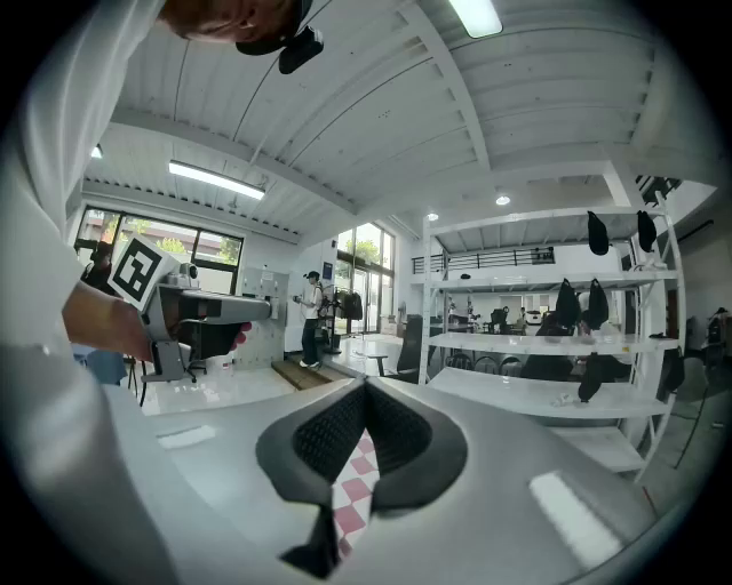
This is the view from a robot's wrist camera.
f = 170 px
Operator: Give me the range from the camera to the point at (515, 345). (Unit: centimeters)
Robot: 84.1cm
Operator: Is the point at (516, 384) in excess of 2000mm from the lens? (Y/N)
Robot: N
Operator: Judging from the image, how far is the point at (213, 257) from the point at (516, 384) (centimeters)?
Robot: 477.1cm
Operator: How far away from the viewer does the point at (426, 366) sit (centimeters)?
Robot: 118.9cm
